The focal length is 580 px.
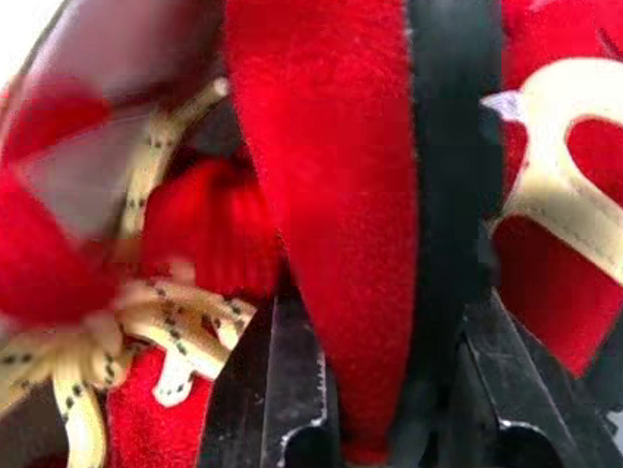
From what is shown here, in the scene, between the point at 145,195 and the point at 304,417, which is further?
the point at 145,195

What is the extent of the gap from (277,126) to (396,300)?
0.024m

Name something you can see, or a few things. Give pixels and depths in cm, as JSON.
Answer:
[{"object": "shoes", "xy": [321, 160], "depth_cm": 6.5}]

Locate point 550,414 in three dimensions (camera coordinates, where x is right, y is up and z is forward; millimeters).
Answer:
(27, -20, 63)

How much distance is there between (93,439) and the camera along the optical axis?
0.100 m

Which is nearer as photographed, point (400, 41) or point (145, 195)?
point (400, 41)

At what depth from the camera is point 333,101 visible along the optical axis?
0.210 feet

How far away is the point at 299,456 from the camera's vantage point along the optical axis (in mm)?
61

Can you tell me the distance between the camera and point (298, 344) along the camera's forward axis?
7.1 cm

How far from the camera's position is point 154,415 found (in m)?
0.100

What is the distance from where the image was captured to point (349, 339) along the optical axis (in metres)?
0.069

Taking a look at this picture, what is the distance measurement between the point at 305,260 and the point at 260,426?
19 mm

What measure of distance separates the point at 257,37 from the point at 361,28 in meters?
0.012

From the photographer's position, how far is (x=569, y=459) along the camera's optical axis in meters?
0.059

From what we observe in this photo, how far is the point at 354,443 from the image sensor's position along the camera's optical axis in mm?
73

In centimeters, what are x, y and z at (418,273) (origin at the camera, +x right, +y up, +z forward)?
(1.2, -0.4, 6.5)

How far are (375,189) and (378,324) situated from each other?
0.052ft
